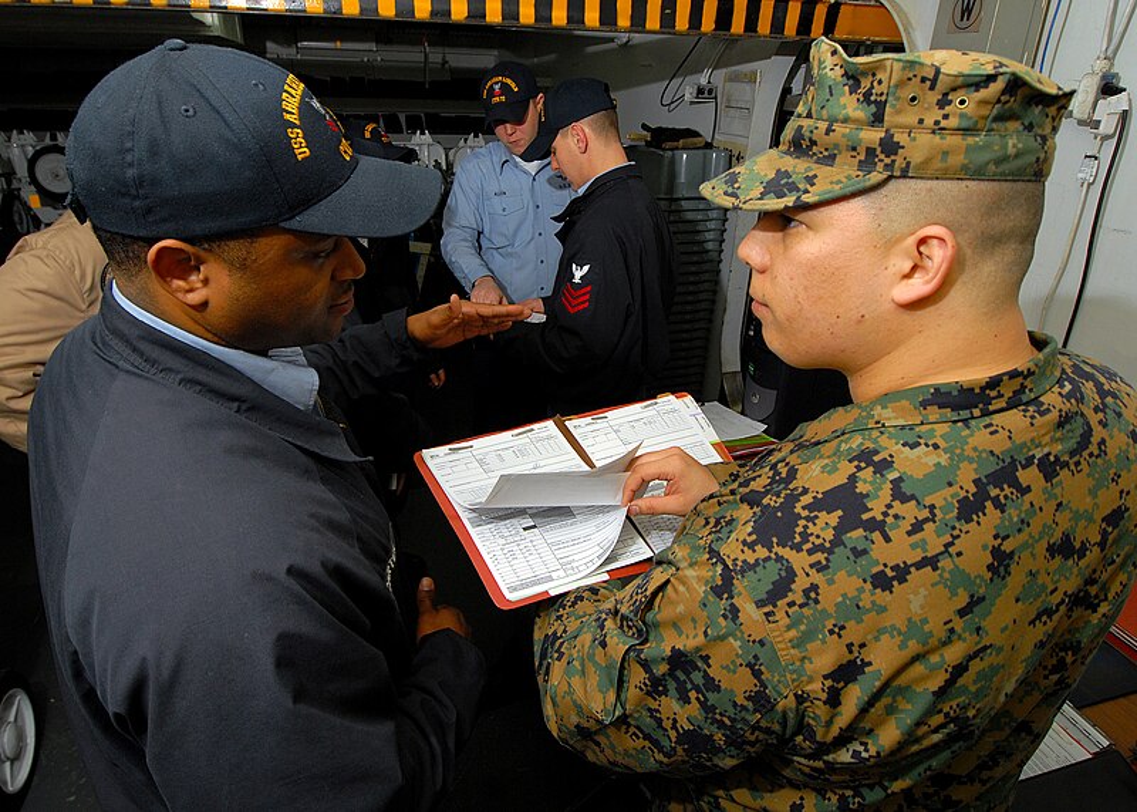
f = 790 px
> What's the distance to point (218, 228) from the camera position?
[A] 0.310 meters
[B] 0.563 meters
B
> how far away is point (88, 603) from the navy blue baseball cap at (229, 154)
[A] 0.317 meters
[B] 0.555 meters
A
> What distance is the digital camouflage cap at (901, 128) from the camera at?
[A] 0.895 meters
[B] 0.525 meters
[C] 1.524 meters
B
